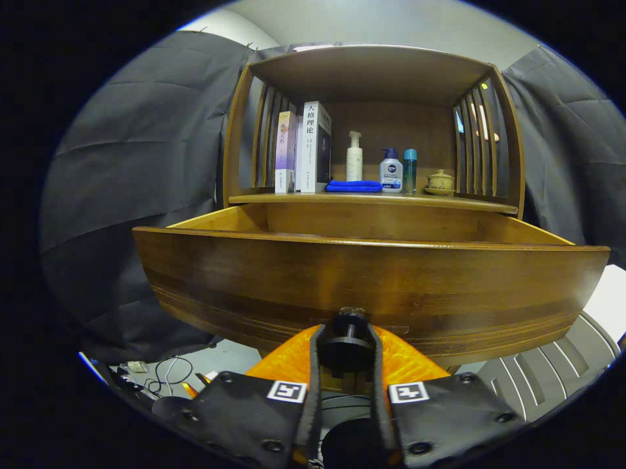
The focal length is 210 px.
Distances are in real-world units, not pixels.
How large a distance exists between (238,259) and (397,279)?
0.122 meters

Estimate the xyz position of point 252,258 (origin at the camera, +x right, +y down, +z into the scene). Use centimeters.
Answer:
(-4.7, 2.1, 16.0)

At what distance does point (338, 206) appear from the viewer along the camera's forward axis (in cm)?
44.4

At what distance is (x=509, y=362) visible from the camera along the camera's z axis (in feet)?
0.951

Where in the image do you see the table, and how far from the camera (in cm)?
(294, 197), 36.3 cm

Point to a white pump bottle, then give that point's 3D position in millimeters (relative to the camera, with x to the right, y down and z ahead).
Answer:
[355, 157], at (107, -245, 544)

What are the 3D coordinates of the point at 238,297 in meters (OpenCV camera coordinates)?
(-0.070, 0.063, 0.178)

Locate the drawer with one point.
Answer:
(373, 279)

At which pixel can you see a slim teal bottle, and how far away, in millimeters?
[411, 169], 513 millimeters

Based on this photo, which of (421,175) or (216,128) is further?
(216,128)

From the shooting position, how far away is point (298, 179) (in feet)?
1.782

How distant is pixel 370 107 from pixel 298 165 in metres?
0.369

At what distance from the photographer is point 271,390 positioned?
62 mm

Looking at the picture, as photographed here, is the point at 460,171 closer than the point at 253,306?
No

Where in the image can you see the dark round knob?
[349, 339]

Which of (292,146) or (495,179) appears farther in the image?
(292,146)

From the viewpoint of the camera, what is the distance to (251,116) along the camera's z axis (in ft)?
2.812

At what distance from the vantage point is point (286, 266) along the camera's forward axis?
15.4cm

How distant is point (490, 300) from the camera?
117mm

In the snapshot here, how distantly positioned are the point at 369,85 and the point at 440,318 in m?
0.663

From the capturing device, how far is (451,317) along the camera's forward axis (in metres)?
0.131

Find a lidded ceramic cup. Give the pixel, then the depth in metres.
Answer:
(441, 181), 0.488 metres

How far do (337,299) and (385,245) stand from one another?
0.059 m
